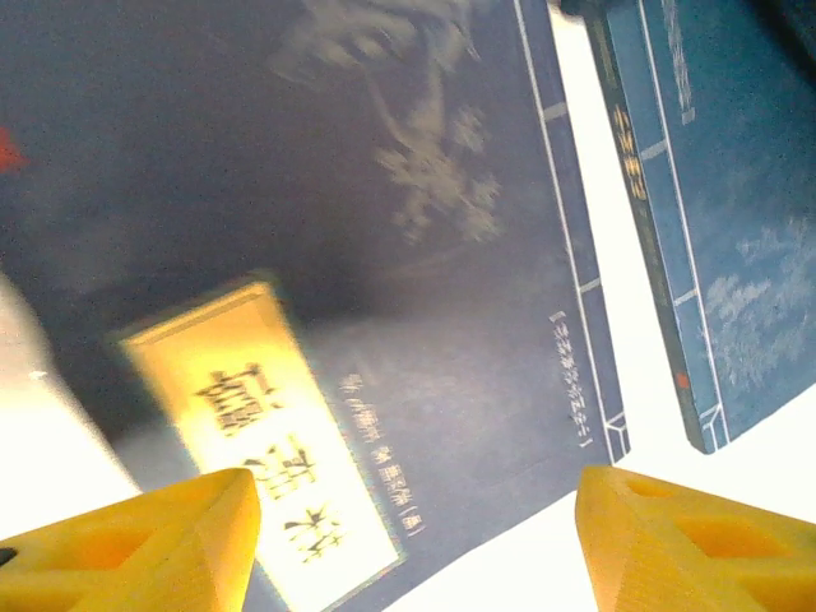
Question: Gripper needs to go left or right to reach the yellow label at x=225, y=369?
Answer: Going by the photo, left.

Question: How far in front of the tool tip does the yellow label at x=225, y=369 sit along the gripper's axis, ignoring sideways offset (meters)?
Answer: 0.025 m more.

